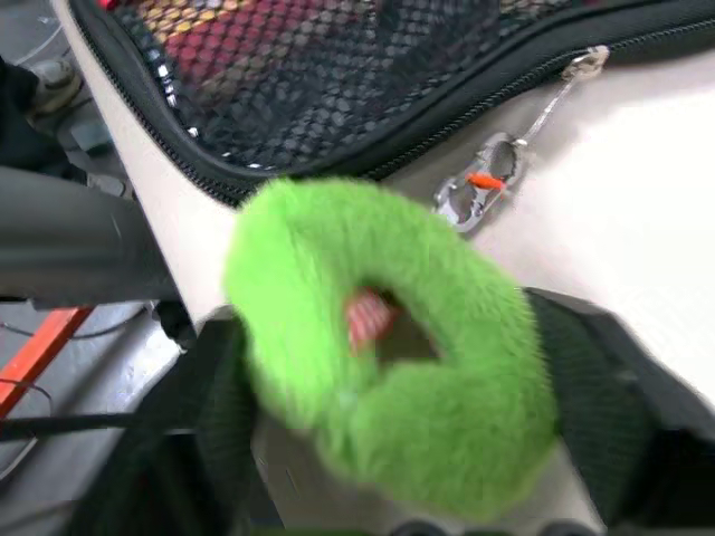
The distance separating the metal clip at pixel (476, 193) and the surface at (377, 37) is roughly five centimetres.
The surface at (509, 462) and the surface at (377, 37) differ in depth, and the closer of them is the surface at (509, 462).
The metal clip at pixel (476, 193) has a depth from the camera of twelve centimetres.
The surface at (369, 154) and the surface at (505, 440) differ in depth, and the closer of them is the surface at (505, 440).
Relative to the camera, the surface at (585, 313) sits at a depth of eight centimetres.
A string stretched from the surface at (585, 313) to the surface at (505, 440) would measure three centimetres.
The estimated depth of the surface at (91, 38) from the camera is fourteen centimetres.
